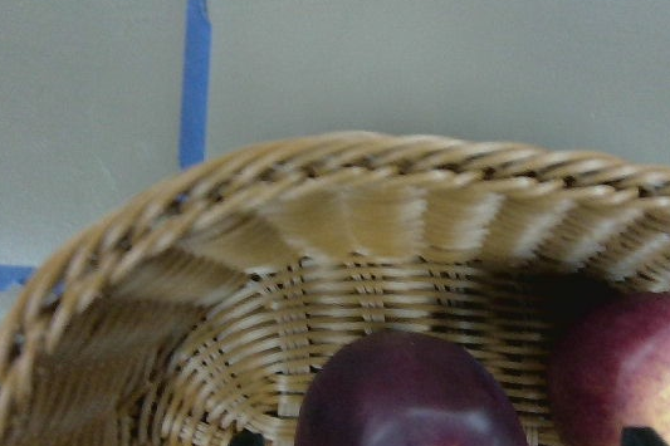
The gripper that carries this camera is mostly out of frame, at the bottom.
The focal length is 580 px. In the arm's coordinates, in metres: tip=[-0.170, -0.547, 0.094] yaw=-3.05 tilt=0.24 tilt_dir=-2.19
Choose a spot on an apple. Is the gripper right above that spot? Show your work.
Apple: pixel (411, 442)
Going straight down, the gripper lands at: (433, 436)
Offset right in the image: about -0.006 m
Offset up in the image: about -0.001 m
Image right, in the arm's axes = (cos(yaw), sin(yaw)) = (cos(-3.05), sin(-3.05)) = (-0.996, -0.091)
Image up, in the arm's axes = (-sin(yaw), cos(yaw)) = (0.091, -0.996)
Move = offset right * image right + offset up * image up = -0.006 * (-0.996, -0.091) + (-0.001) * (0.091, -0.996) = (0.006, 0.002) m
Target = tip + move = (-0.170, -0.547) + (0.006, 0.002) = (-0.164, -0.545) m
Length of the move = sqrt(0.006^2 + 0.002^2) = 0.006 m
Lined up (within 0.02 m)? 0.006 < 0.02, so yes
